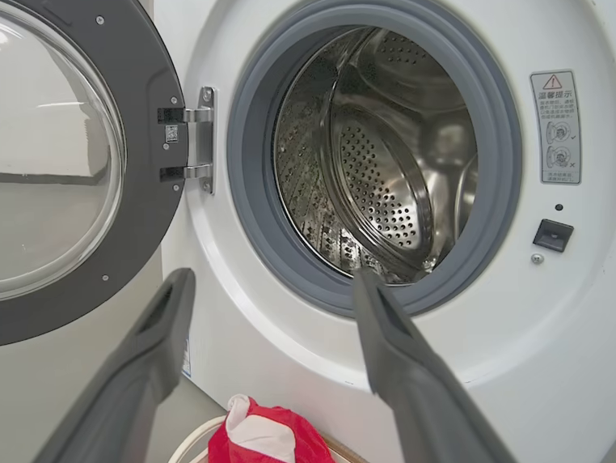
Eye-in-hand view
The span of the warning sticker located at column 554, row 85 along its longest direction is 8.3 cm.
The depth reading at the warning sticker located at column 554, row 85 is 28.5 cm.
